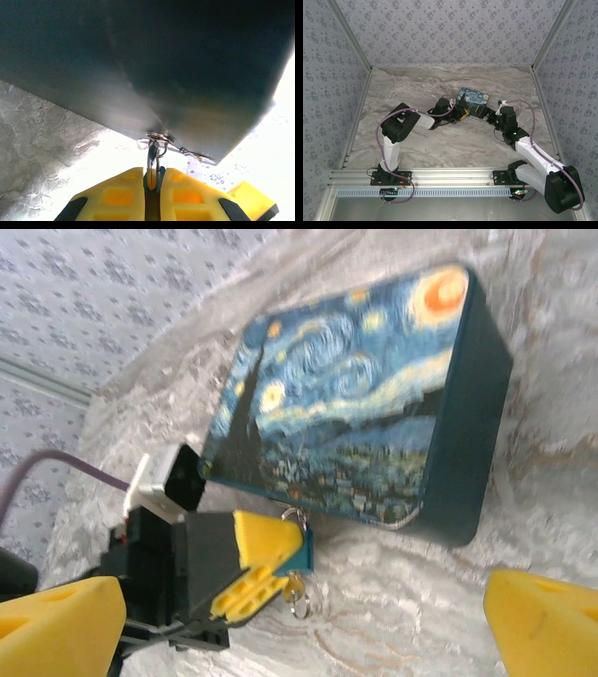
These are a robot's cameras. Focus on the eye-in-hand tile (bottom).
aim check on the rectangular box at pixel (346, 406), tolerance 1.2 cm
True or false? false
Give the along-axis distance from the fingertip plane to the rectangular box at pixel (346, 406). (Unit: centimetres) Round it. 11 cm
